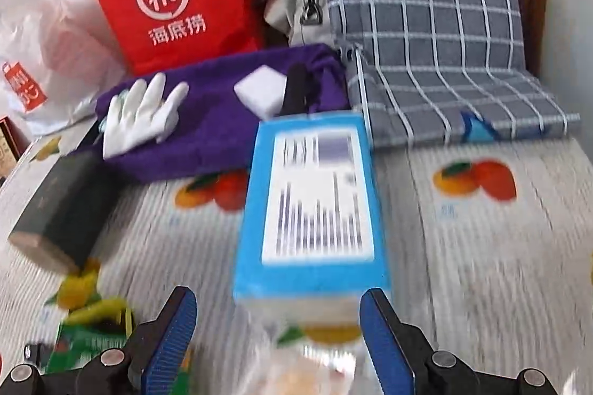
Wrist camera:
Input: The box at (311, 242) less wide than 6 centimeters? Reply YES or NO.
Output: NO.
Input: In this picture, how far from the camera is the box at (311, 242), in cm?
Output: Around 18.9 centimeters.
